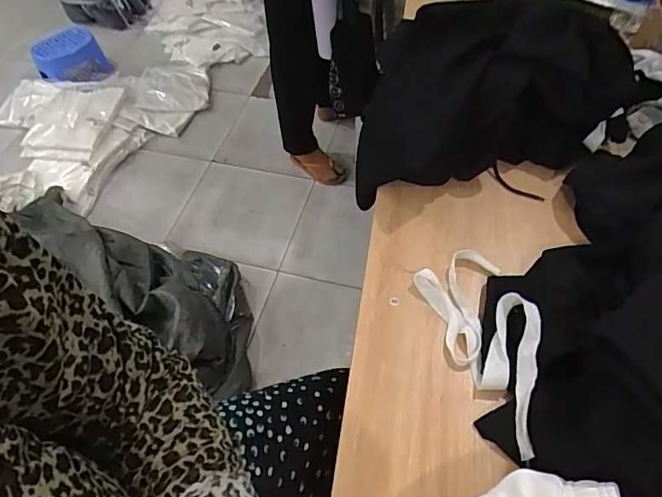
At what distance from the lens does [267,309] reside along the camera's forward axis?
1.390 metres

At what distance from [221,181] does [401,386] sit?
126.6cm

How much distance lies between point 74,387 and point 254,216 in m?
1.323

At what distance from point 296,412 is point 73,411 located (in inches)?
13.59

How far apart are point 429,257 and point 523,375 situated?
0.178 metres

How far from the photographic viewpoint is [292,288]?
1.422 metres

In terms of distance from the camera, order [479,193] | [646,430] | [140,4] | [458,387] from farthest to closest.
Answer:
[140,4], [479,193], [458,387], [646,430]

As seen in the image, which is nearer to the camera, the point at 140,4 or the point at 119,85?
the point at 119,85

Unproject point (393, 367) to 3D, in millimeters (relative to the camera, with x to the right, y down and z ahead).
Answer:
(67, 127, 509)

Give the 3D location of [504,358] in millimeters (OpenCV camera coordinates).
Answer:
(180, 115, 493)

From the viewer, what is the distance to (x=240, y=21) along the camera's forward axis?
6.533 ft

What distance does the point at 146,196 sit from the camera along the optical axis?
5.335ft

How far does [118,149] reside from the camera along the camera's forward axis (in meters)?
1.667

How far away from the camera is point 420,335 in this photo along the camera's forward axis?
533 millimetres

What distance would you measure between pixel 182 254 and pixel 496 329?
3.578ft

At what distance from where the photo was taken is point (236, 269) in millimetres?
1390

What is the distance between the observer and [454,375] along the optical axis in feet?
1.672

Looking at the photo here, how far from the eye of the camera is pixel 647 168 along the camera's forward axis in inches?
22.26

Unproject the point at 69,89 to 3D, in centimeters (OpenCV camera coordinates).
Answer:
(-92.8, -56.3, 174.2)

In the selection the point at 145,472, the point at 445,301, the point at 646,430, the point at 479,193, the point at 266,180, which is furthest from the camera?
the point at 266,180

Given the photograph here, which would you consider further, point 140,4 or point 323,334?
point 140,4

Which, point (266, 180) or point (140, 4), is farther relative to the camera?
point (140, 4)

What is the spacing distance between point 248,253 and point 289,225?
0.159 metres
